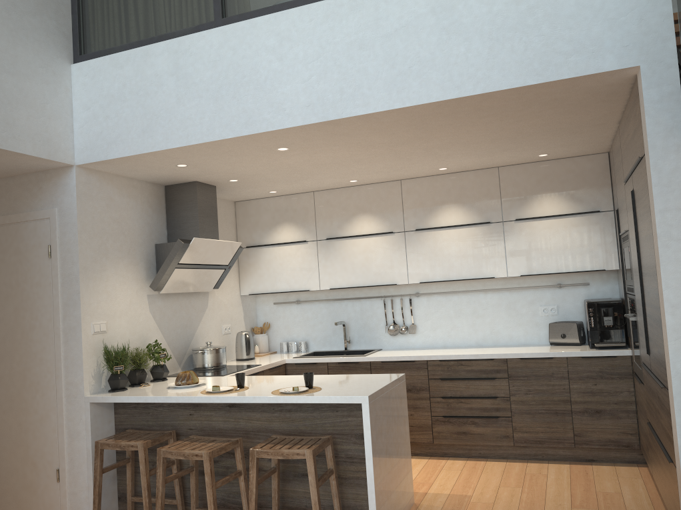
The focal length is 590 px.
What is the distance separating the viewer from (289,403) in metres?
3.63

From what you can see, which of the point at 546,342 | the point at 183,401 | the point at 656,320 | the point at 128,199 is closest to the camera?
the point at 656,320

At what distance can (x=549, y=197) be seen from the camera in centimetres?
490

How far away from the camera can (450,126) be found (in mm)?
3658

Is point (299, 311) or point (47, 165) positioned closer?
point (47, 165)

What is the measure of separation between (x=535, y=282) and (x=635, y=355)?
3.35ft

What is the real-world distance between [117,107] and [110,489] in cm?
257

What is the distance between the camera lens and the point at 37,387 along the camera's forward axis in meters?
4.06

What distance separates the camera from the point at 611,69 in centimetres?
285

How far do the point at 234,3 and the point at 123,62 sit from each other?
2.80ft

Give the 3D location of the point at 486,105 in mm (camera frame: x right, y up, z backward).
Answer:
(810, 828, -3278)

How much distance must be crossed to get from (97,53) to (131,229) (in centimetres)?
126

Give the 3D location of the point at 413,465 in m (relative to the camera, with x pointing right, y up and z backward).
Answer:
(0.59, -1.69, -4.75)

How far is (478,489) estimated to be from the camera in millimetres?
4096

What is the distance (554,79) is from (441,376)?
2722 mm

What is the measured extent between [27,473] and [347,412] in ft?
7.67

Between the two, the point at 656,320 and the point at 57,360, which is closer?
the point at 656,320

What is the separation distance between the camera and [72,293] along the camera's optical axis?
3.98 meters

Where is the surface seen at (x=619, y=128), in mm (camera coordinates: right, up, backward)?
(1819, 825, -3849)

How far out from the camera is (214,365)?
16.0 feet

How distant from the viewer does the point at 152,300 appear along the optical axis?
4641 millimetres

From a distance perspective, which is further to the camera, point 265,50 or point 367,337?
point 367,337

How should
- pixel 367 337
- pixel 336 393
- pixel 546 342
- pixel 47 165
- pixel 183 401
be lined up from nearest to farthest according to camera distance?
pixel 336 393, pixel 183 401, pixel 47 165, pixel 546 342, pixel 367 337
